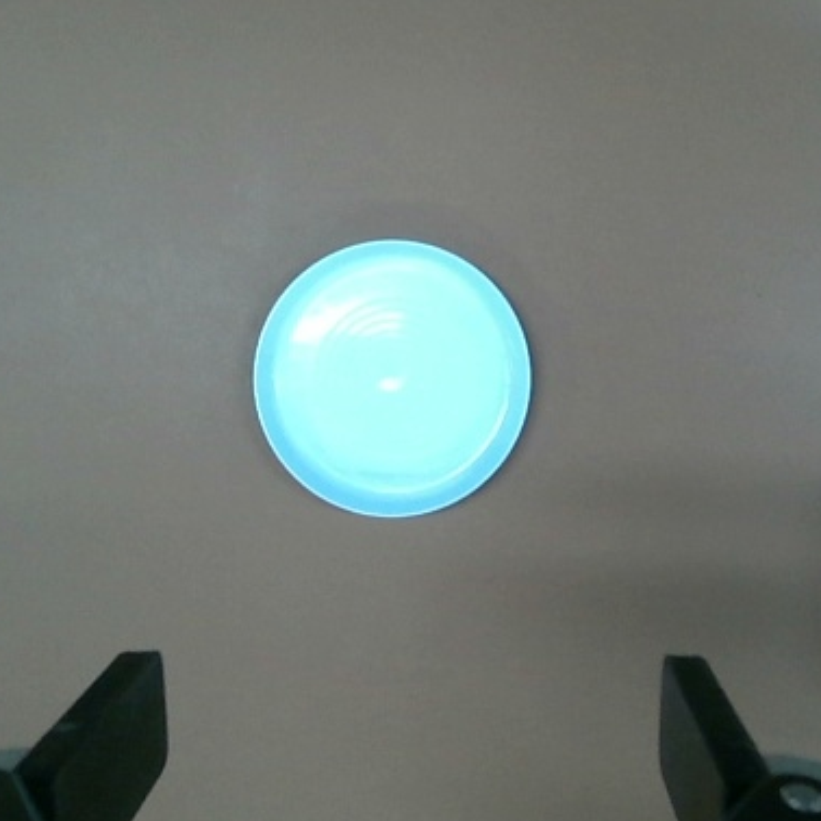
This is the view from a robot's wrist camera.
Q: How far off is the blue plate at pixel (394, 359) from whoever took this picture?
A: Approx. 0.577 m.
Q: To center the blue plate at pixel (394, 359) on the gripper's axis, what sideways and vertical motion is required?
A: Left by 0.039 m, then up by 0.043 m.
